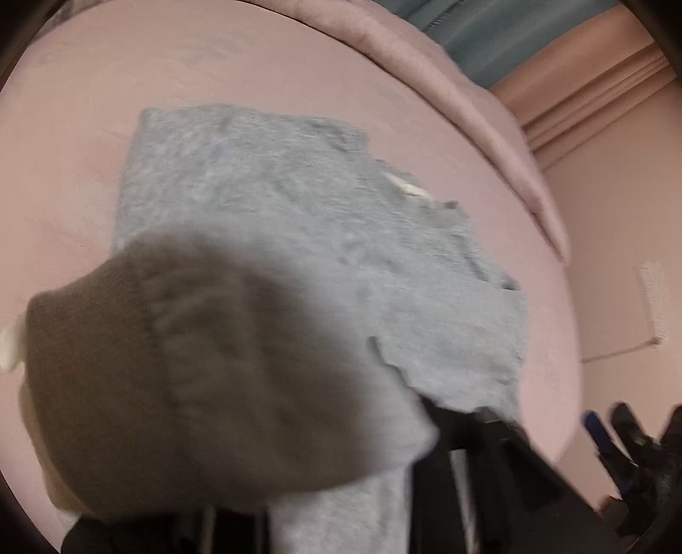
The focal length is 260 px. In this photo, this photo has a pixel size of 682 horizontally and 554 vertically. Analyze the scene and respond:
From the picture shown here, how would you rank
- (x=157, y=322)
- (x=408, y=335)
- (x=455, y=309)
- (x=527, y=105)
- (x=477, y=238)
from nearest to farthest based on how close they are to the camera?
(x=157, y=322), (x=408, y=335), (x=455, y=309), (x=477, y=238), (x=527, y=105)

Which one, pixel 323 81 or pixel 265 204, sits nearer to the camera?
pixel 265 204

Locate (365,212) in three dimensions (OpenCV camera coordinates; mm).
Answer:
(17, -51, 188)

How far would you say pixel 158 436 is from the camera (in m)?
0.069

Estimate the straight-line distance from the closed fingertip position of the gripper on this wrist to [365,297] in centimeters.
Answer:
3.7

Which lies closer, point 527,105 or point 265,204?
point 265,204

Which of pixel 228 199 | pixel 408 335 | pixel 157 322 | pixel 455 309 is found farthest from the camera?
pixel 455 309

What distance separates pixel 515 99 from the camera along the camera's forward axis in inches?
34.86

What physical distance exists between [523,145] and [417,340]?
1.203 m

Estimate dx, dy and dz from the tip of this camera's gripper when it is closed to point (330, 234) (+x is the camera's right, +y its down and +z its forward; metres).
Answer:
(-0.007, -0.064, 0.031)

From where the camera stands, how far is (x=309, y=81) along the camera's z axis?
0.236 metres

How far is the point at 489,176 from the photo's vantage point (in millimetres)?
471

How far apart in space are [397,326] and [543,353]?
37.7 cm

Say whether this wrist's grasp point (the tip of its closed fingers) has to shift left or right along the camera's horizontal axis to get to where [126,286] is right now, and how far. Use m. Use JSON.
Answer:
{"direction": "left", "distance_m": 0.089}

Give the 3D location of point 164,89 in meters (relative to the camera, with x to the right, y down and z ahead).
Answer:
(-0.143, -0.155, 0.131)

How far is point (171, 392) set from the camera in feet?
0.257

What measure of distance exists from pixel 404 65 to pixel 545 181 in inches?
57.37

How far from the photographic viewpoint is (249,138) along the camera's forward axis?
0.506ft

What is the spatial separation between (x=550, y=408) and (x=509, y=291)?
0.272 m

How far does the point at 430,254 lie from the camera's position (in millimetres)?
213

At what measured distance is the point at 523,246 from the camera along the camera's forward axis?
1.457 feet

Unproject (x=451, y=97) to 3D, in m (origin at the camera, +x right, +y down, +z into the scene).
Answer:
(0.229, -0.384, 0.415)

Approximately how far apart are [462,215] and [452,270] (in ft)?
0.265

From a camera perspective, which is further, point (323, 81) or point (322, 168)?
point (323, 81)

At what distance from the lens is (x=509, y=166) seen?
51.8 centimetres

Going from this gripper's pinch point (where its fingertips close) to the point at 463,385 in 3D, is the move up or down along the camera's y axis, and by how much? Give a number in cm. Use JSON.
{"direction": "down", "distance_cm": 4.9}

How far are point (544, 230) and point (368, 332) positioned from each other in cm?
85.0
